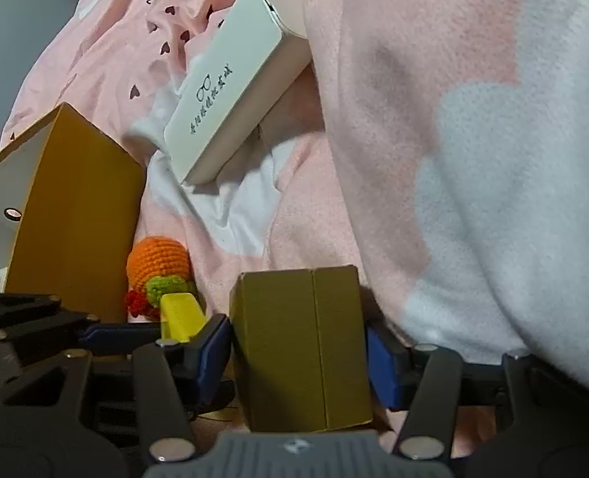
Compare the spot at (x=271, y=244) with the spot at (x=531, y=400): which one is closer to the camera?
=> The spot at (x=531, y=400).
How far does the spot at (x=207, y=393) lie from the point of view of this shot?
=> Around 9.4cm.
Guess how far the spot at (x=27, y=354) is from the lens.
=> Around 18.7cm.
